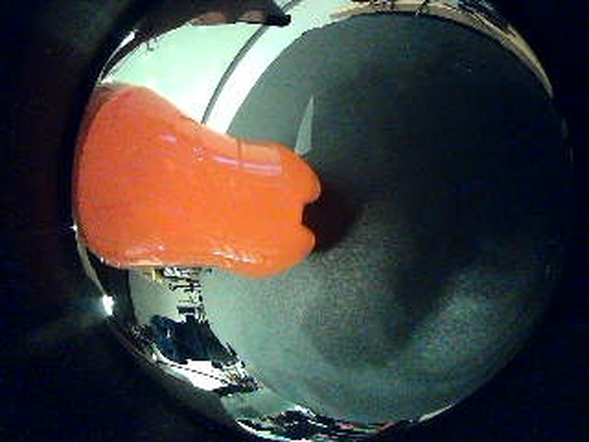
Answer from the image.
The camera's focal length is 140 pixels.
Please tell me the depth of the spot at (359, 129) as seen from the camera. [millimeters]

Approximately 75 mm

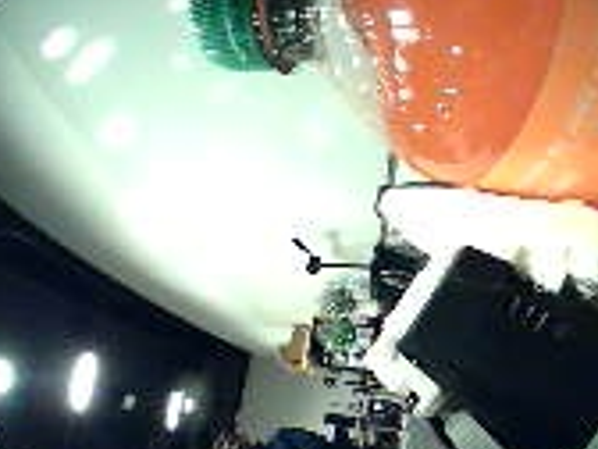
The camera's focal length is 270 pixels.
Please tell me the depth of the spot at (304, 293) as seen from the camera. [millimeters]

Approximately 2139 mm

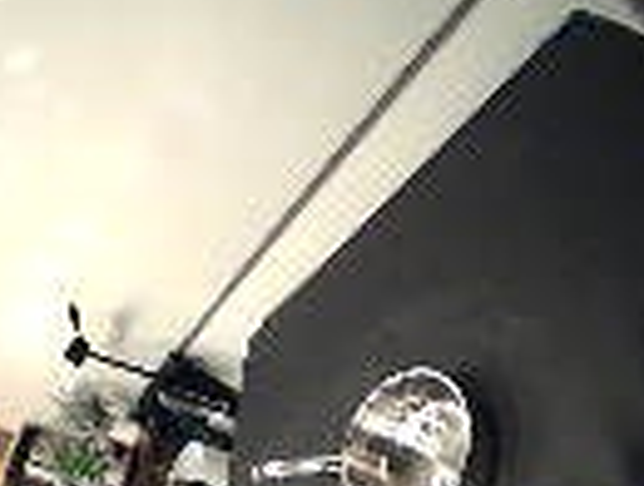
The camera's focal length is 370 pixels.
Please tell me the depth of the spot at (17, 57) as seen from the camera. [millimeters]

Approximately 689 mm

